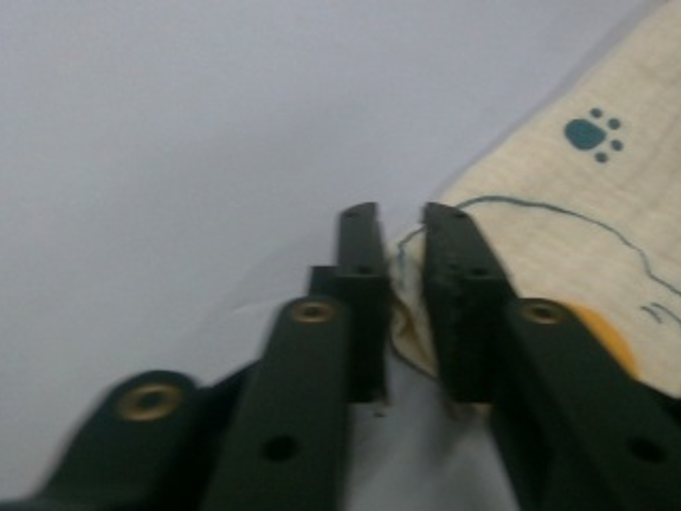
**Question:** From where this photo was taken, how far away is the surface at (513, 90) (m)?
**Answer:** 0.146 m.

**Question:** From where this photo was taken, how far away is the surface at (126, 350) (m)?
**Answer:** 0.107 m.

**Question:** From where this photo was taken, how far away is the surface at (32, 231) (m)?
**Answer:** 0.121 m.

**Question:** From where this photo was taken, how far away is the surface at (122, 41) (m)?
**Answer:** 0.156 m.

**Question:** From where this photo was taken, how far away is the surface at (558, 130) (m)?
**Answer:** 0.122 m.

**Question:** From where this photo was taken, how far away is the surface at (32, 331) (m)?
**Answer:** 0.109 m.

